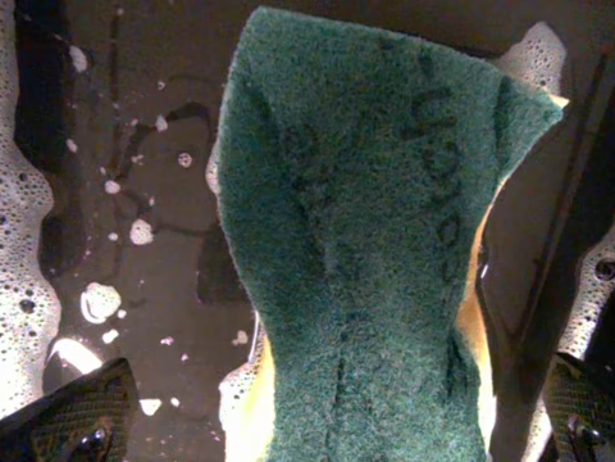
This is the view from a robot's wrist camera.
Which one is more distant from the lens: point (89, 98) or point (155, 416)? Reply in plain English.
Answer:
I think point (155, 416).
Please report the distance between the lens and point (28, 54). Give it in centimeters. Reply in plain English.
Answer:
I'd say 11.1 cm.
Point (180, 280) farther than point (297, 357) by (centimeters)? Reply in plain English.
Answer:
Approximately 3.4 cm.
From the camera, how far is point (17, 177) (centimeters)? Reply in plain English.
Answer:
It's about 11.9 cm away.
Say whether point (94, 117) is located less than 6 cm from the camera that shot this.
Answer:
No
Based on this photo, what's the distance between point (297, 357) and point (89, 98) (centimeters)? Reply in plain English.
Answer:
The distance is about 8.5 cm.
